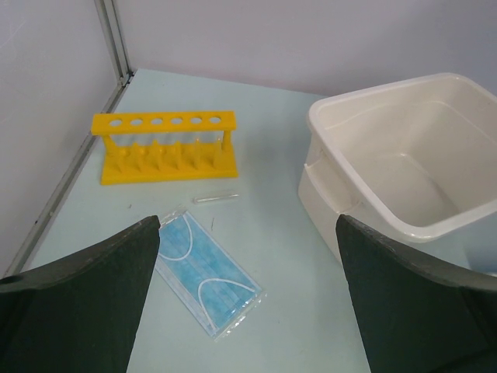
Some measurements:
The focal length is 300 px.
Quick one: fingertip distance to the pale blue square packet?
roughly 0.31 meters

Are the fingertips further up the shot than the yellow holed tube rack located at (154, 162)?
No.

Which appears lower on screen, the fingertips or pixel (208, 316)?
Pixel (208, 316) is lower in the camera image.

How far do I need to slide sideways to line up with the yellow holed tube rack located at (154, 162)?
Best guess: 0.17 meters to the left.

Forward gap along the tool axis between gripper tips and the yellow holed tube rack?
0.30 meters from the fingertips.

